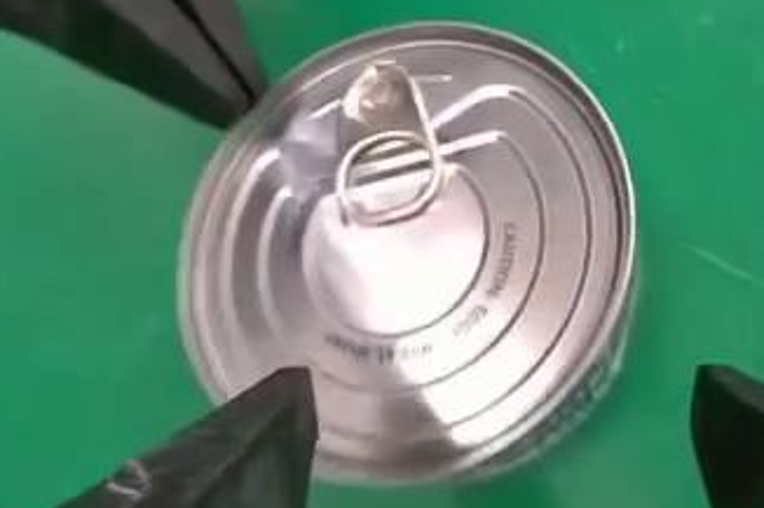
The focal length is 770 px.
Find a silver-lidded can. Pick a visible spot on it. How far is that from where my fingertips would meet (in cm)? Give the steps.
Where the fingertips would meet: at (523, 408), depth: about 10.9 cm
Silver-lidded can: at (408, 246), depth: about 13.3 cm
Forward = object depth - fingertip depth = 13.3 - 10.9 = 2.4 cm
Right of the fingertips: about -1.8 cm
Down from the fingertips: about -2.4 cm
Total distance = sqrt(forward^2 + right^2 + down^2) = sqrt(2.4^2 + (-1.8)^2 + (-2.4)^2) = 3.8 cm
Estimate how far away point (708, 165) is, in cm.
15.5
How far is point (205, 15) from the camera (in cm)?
14.2
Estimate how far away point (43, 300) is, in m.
0.198
